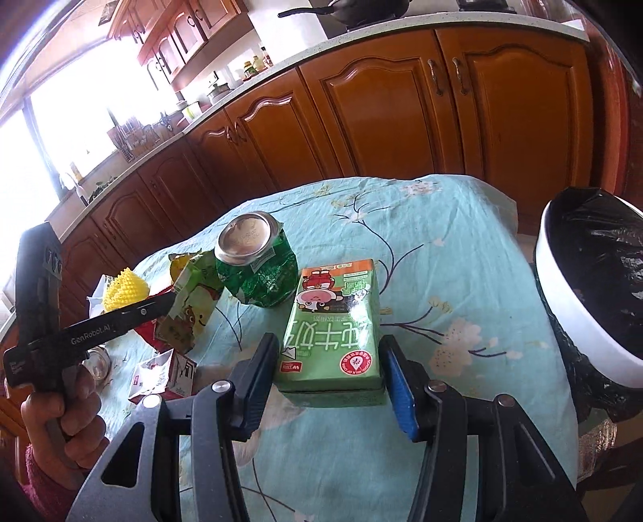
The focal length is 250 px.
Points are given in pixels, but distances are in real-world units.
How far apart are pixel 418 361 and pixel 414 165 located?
0.75 m

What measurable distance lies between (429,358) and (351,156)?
826mm

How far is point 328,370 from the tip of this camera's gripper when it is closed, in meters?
0.03

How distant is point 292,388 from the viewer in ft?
0.33

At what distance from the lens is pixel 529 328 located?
4.86 inches

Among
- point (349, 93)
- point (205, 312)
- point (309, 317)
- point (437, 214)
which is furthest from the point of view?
point (349, 93)

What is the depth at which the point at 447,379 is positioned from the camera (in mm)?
132

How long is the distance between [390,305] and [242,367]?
5.06 inches

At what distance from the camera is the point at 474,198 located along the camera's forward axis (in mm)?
232

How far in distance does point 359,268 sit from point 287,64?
845mm

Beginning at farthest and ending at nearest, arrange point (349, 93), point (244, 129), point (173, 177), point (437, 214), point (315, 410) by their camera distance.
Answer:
1. point (173, 177)
2. point (244, 129)
3. point (349, 93)
4. point (437, 214)
5. point (315, 410)

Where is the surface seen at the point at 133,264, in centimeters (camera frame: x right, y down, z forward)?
(-105.2, -6.3, 104.0)

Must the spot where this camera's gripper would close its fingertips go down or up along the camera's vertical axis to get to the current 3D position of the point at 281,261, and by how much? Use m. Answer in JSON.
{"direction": "up", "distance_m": 0.050}

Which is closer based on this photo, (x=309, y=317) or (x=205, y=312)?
(x=309, y=317)

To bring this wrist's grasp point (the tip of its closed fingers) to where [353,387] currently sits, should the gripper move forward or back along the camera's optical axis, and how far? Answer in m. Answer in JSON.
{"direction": "back", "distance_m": 0.033}

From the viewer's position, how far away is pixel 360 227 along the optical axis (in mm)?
271

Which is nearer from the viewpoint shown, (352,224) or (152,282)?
(352,224)

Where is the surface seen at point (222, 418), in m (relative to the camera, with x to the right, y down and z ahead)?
(-0.032, 0.044, 0.062)

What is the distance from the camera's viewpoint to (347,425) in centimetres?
13.4

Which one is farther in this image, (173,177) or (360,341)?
(173,177)

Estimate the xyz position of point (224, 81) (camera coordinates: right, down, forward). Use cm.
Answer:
(-73.8, -139.5, 124.6)

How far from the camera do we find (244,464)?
0.13 meters

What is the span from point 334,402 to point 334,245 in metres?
0.18

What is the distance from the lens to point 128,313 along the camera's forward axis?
0.467 feet

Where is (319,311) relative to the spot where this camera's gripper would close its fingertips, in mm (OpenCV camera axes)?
(-5, -18, -3)

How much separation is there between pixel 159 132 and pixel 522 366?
2.00m

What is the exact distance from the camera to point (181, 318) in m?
0.20
